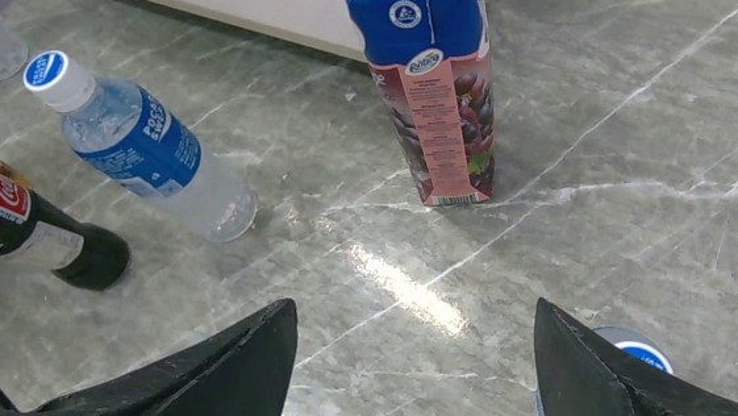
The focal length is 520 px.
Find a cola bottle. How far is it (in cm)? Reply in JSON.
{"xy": [83, 254], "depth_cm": 44.8}
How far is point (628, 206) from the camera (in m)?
0.429
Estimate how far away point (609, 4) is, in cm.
50.4
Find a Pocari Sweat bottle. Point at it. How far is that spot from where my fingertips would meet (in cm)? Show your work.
Where the fingertips would meet: at (412, 313), depth ≈ 14.9 cm
Pocari Sweat bottle: at (115, 125), depth ≈ 33.2 cm
Ahead = object depth − fingertip depth = 33.2 − 14.9 = 18.3 cm
Right of the fingertips ≈ -19.9 cm
Down from the fingertips ≈ -9.8 cm
Distance = √(ahead² + right² + down²) = √(18.3² + (-19.9)² + (-9.8)²) = 28.8 cm
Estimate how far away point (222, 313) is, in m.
0.457
